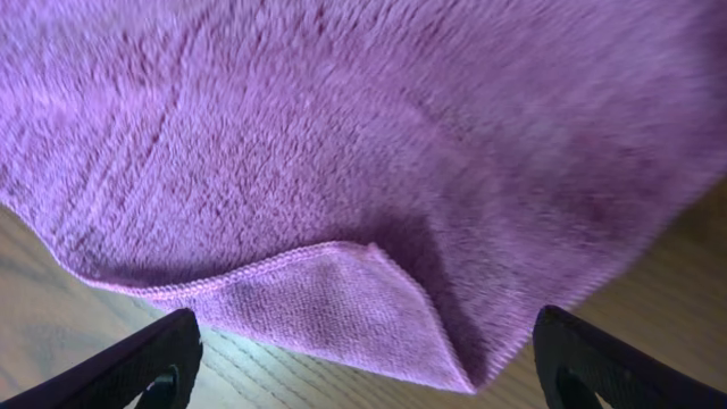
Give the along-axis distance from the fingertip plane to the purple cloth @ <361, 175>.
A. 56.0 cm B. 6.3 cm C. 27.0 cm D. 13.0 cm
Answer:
B
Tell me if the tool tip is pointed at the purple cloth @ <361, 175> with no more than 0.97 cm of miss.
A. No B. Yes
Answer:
A
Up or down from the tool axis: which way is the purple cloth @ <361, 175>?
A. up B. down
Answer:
A
